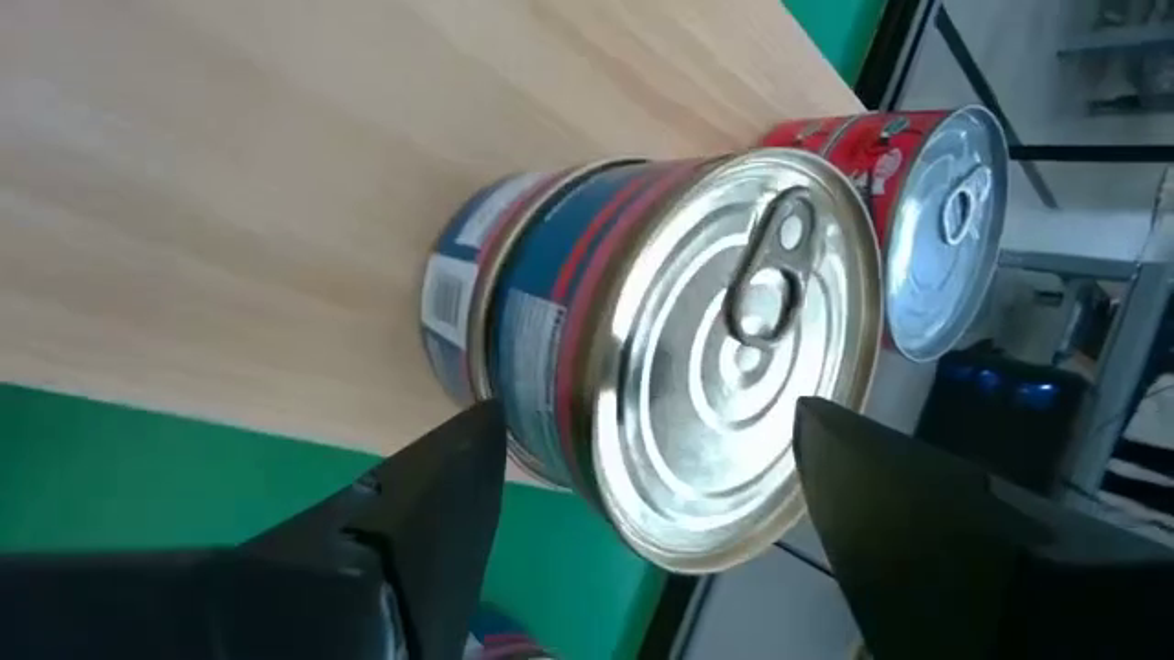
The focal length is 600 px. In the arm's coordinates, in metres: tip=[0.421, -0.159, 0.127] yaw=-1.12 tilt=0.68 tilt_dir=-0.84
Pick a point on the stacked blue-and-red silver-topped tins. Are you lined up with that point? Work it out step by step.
Stacked blue-and-red silver-topped tins: pixel (641, 367)
Where the gripper would land, going straight down: (638, 428)
Offset right in the image ≈ 0.000 m
Offset up in the image ≈ 0.011 m
Image right, in the arm's axes = (cos(yaw), sin(yaw)) = (cos(-1.12), sin(-1.12)) = (0.436, -0.900)
Image up, in the arm's axes = (-sin(yaw), cos(yaw)) = (0.900, 0.436)
Move = offset right × image right + offset up × image up = 0.000 × (0.436, -0.900) + 0.011 × (0.900, 0.436) = (0.010, 0.005) m
Goal = tip + move = (0.421, -0.159) + (0.010, 0.005) = (0.431, -0.154) m
Distance to move = √(0.010² + 0.005²) = 0.011 m
Lined up (within 0.02 m)? 0.011 < 0.02, so yes
